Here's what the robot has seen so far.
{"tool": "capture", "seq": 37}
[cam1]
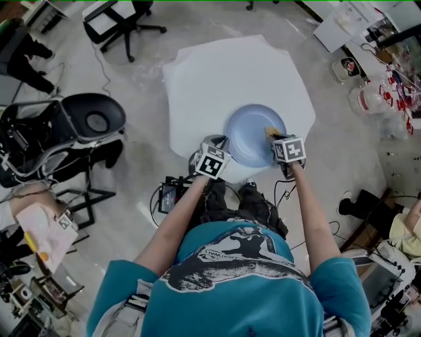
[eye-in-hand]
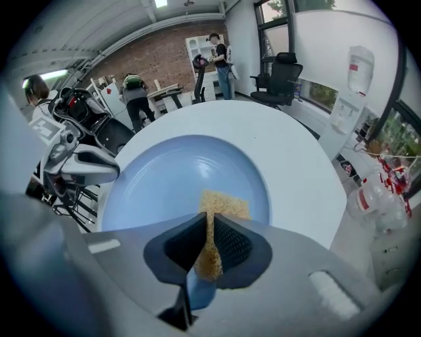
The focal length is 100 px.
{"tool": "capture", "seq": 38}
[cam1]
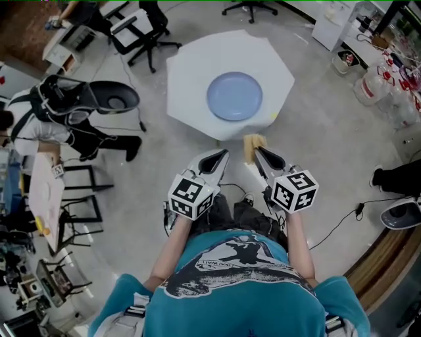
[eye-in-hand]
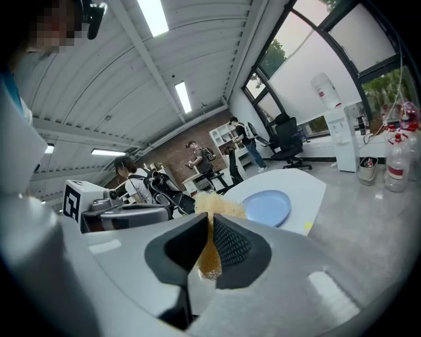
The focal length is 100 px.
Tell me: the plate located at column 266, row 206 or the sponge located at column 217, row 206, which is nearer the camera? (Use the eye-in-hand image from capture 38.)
The sponge, it seems.
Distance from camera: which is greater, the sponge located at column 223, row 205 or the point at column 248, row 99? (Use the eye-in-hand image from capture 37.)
The point at column 248, row 99 is more distant.
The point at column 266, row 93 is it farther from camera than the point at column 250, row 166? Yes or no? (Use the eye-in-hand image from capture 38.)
no
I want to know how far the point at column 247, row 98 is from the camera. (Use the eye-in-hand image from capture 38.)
It's roughly 2.553 metres from the lens.
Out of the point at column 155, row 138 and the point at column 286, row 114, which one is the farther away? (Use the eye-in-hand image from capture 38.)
It's the point at column 155, row 138.
